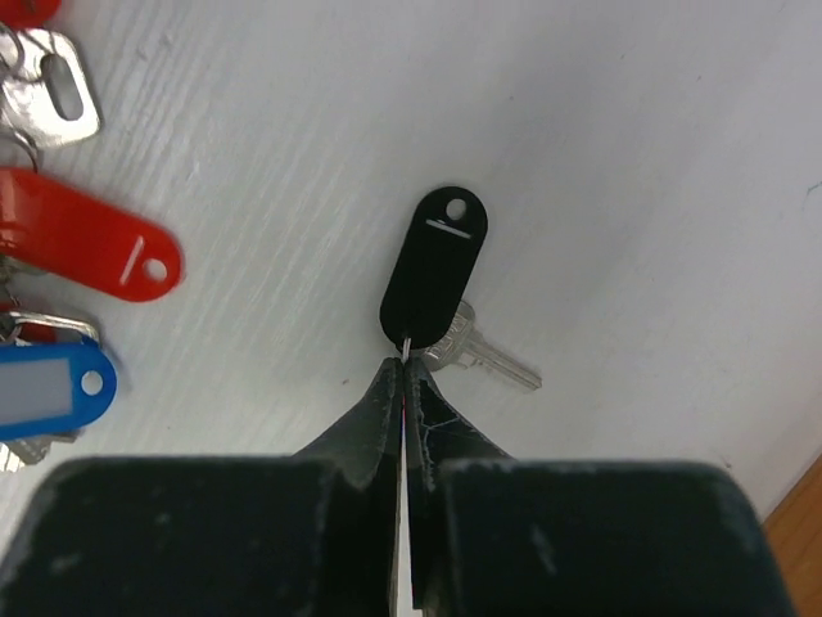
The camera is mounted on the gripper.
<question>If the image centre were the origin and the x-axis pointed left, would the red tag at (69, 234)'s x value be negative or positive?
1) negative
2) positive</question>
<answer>2</answer>
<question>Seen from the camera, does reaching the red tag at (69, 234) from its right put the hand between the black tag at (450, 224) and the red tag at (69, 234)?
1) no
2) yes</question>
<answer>2</answer>
